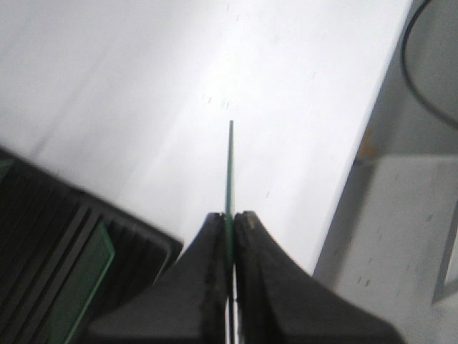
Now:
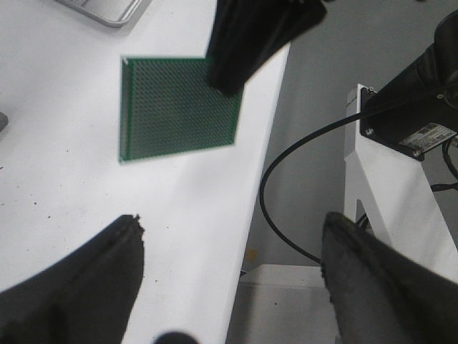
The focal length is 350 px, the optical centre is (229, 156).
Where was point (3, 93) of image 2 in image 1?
out of view
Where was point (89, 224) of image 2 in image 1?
[267, 42]
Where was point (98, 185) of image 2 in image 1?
[272, 15]
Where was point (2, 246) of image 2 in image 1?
[213, 49]
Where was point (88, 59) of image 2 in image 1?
out of view
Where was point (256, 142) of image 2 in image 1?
out of view
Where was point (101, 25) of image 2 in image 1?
out of view
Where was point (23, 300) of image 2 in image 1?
on the gripper
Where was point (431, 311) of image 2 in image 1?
on the gripper
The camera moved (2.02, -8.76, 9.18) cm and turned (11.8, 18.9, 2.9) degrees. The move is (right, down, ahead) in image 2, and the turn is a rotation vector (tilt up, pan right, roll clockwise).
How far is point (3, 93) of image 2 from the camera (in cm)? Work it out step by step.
Match in image 1: out of view, so can't triangulate
Depth by eye ≈ 28.1 cm
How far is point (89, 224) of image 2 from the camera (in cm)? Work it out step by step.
Match in image 1: (267, 42)
Lens distortion: small
Corrected for the turn = (267, 42) rotated by (-11.8, -18.9, -2.9) degrees = (147, 118)
Disparity in y = 118 - 224 = -106 px
Pixels from centre = 118 - 156 = -38 px
Depth = (focal length * move down - pixels from centre * move ahead) / disparity = (350 * (-8.76) - (-38) * 9.18) / (-106) = (-3066 - (-348.84)) / (-106) = -2717.16 / (-106) = 25.6 cm
